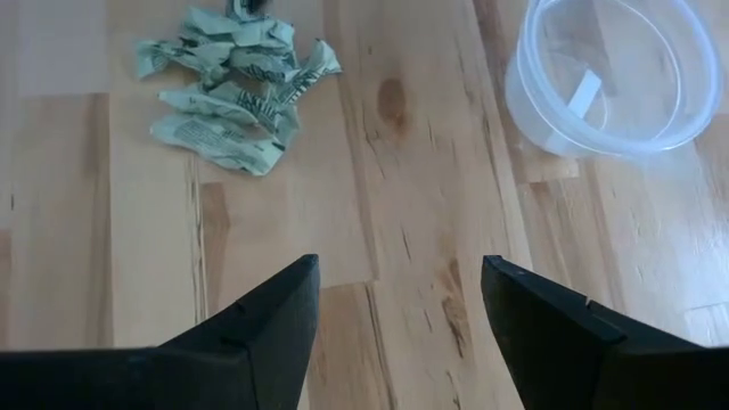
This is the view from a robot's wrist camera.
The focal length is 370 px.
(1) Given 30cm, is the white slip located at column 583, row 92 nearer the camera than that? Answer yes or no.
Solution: yes
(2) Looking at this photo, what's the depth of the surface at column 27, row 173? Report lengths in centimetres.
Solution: 18.3
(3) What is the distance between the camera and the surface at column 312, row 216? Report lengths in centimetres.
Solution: 19.8
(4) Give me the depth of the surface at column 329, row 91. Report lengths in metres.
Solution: 0.214
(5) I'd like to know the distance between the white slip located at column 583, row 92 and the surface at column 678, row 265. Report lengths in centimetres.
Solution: 11.9
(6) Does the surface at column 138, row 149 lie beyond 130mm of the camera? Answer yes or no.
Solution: yes
